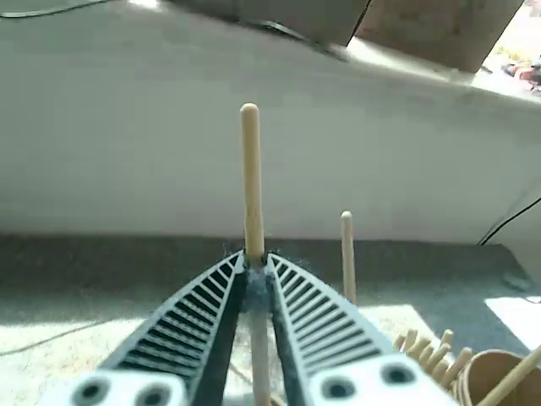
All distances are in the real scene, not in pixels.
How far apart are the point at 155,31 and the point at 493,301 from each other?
1.954 feet

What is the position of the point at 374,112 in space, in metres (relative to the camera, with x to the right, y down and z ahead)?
(0.122, -0.106, 0.449)

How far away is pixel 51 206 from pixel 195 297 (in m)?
0.410

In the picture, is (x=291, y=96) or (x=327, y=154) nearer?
(x=291, y=96)

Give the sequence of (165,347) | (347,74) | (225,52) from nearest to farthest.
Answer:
(165,347) < (225,52) < (347,74)

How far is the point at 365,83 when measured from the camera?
414 millimetres

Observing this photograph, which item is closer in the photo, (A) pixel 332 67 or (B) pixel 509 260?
(A) pixel 332 67

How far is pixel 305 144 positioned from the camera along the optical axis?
462mm

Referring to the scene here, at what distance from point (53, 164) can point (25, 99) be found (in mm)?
76

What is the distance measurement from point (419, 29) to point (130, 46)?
324mm

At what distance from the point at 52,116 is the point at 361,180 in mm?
373

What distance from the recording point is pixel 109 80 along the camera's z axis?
0.361 metres

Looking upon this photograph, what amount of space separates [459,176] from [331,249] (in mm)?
213

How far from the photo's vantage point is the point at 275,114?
1.394 ft

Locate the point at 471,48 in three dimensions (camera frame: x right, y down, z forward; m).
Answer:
(0.245, -0.188, 0.468)

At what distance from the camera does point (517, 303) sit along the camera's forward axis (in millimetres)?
605

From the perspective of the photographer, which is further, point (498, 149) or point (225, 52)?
point (498, 149)

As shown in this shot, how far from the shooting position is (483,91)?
0.454 meters

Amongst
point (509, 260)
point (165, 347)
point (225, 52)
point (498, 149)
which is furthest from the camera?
point (509, 260)

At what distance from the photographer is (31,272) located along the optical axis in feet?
1.368

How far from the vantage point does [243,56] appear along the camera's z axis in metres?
0.364

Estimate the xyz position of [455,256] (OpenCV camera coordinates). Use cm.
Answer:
(31.8, 9.2, 66.1)

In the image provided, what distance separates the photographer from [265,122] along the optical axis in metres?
0.429
